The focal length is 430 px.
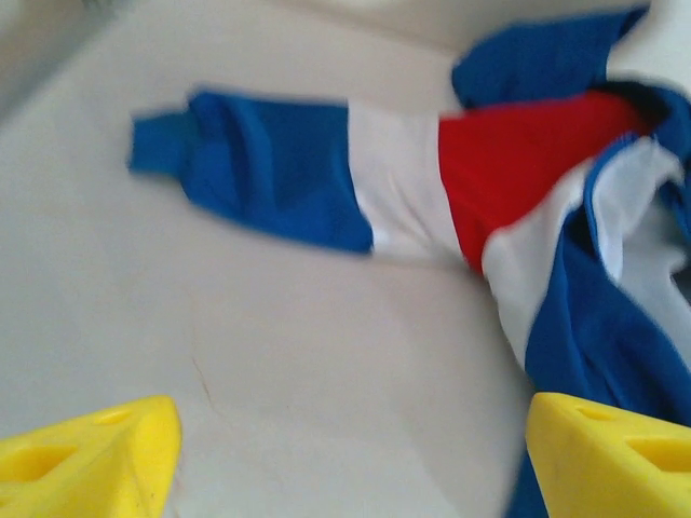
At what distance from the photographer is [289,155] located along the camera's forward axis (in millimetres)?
312

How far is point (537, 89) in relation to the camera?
0.375 meters

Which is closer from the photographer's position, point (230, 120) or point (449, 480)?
point (449, 480)

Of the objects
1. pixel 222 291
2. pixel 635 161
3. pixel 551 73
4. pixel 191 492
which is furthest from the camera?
pixel 551 73

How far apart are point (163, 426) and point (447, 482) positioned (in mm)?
184

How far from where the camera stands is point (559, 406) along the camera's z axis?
82 millimetres

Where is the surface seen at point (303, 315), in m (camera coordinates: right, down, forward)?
(-0.026, 0.035, 0.262)

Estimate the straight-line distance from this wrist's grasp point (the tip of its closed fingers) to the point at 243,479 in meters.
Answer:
0.142

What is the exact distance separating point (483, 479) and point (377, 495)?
0.198 ft

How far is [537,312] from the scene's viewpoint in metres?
0.242

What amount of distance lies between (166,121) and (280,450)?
9.28 inches

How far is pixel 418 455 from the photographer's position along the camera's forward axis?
22.9 centimetres

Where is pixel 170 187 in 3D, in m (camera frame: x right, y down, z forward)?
(-0.123, -0.050, 0.295)

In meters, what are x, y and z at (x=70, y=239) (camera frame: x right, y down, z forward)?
(-0.168, -0.012, 0.256)

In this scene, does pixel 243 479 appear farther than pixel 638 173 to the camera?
No

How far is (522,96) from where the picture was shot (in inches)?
15.01

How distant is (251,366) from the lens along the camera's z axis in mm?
237

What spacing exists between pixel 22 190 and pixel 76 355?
0.125m

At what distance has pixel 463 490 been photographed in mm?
223

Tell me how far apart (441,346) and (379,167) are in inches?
6.10

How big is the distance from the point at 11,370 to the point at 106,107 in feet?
0.690

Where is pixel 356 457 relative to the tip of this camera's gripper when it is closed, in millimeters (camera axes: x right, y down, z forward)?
(4, 69, 128)

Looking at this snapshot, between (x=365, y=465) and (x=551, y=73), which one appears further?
(x=551, y=73)

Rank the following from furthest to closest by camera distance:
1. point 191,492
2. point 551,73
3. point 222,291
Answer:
point 551,73 → point 222,291 → point 191,492

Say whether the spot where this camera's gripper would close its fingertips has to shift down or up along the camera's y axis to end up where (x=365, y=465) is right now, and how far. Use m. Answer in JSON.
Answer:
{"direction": "down", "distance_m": 0.073}

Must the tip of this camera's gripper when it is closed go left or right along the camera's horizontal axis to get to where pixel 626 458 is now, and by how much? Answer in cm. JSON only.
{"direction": "right", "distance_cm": 4.1}

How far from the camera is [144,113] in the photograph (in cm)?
33.0
